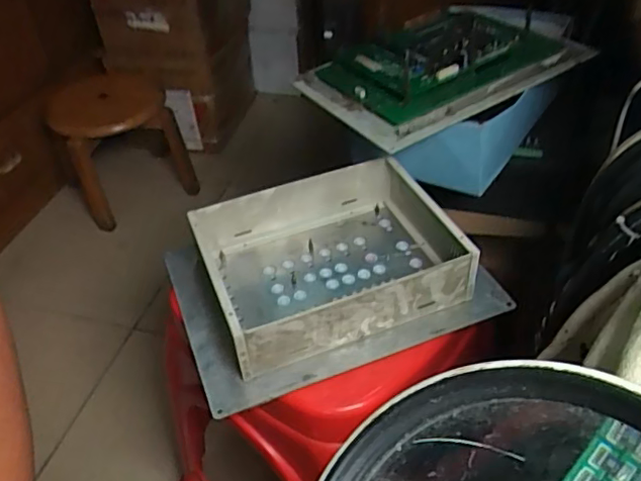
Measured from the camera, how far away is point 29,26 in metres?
1.273

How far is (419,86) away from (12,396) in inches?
19.70

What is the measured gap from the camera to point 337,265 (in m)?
0.626

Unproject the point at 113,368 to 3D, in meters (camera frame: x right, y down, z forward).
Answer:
(-0.399, 0.247, 1.135)

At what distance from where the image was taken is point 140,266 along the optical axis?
128.4cm

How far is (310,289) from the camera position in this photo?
0.603 metres

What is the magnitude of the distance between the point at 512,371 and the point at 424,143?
1.674 ft

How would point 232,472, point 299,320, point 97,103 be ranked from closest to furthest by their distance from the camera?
point 299,320, point 232,472, point 97,103

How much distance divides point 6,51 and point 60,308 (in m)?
0.577

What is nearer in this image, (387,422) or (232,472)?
(387,422)

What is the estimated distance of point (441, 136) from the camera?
61.0cm

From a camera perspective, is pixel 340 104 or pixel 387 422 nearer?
pixel 387 422

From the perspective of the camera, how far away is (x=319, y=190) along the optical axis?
65.1 cm

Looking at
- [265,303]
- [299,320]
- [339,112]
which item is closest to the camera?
[299,320]

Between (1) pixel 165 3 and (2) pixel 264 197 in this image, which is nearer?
(2) pixel 264 197

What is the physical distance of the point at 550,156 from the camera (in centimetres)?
70.8

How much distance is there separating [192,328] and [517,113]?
427mm

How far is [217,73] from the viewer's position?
165.1 centimetres

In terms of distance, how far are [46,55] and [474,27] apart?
1.009 metres

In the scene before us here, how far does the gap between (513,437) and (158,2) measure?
51.68 inches

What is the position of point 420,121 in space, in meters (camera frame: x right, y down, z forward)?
(0.105, -0.126, 0.623)

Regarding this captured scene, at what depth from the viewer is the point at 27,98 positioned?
51.03 inches

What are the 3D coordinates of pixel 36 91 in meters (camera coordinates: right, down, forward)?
(-0.630, -0.331, 1.301)
